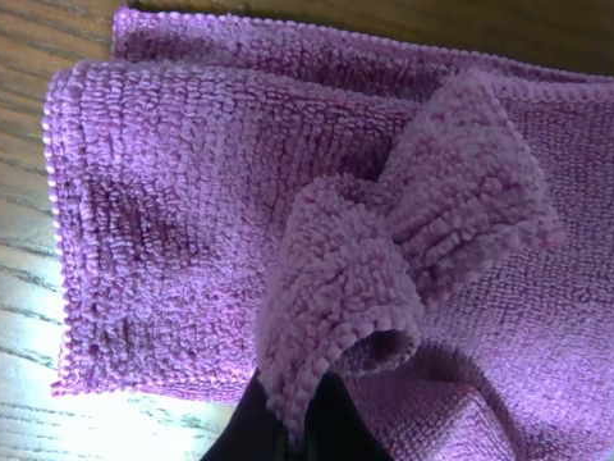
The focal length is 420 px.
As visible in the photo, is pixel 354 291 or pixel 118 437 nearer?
pixel 354 291

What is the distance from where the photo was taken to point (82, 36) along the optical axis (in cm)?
10.5

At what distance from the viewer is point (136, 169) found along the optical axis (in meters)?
0.103

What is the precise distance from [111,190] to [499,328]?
0.391ft

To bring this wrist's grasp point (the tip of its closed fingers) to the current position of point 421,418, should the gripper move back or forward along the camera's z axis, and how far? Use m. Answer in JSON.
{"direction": "forward", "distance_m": 0.030}

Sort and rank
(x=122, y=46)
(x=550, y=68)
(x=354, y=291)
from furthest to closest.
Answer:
1. (x=550, y=68)
2. (x=122, y=46)
3. (x=354, y=291)

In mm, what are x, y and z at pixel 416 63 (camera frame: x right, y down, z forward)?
(30, -45, 114)

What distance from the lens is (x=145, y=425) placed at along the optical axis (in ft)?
0.454

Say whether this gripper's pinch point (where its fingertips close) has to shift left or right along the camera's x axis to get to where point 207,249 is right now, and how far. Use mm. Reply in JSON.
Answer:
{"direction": "left", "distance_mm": 23}

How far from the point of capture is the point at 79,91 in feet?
0.317

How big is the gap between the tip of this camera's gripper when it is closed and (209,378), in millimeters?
40

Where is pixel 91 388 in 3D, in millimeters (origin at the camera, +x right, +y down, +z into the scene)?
(-63, 47, 119)

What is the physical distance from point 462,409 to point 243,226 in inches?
3.43

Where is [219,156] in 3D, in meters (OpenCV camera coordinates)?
(-0.022, -0.019, 0.104)

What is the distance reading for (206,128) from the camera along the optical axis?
10.1cm

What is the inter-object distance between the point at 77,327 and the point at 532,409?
0.478ft

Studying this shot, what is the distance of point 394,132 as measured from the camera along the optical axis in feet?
0.359

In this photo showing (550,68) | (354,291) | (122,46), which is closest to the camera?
(354,291)

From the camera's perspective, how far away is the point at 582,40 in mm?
123

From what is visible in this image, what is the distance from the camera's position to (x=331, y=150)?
108 millimetres

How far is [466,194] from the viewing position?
8.9cm

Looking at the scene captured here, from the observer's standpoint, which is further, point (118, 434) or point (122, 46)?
point (118, 434)

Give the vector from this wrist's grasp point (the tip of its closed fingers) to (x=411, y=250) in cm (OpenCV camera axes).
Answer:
(2.7, -3.0, -0.3)

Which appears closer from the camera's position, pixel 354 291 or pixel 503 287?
pixel 354 291

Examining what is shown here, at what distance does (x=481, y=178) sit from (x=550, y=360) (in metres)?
0.081

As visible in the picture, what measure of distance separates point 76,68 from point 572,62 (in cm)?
13.7

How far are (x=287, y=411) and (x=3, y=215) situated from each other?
10.1 centimetres
